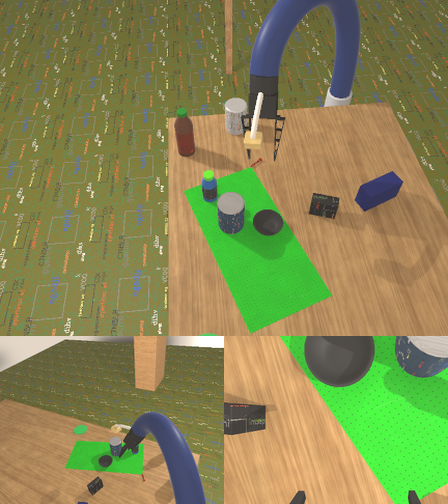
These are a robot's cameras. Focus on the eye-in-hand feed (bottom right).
Estimate the distance from the camera to the can near column 439, row 339. I need it in cm.
Answer: 13.8 cm
Which is closer to the camera if you compare the spot at column 353, row 385 and the spot at column 248, row 390?
Answer: the spot at column 353, row 385
I need the actual distance from the bowl near column 339, row 349 to the can near column 439, row 339, not the on-screen one. I need it in cm.
Answer: 14.9 cm
What distance separates the spot at column 445, row 357 from the spot at column 439, row 393 in cm?
Answer: 11.1 cm
Camera distance of the bowl near column 339, row 349 in cm?
Answer: 26.6 cm
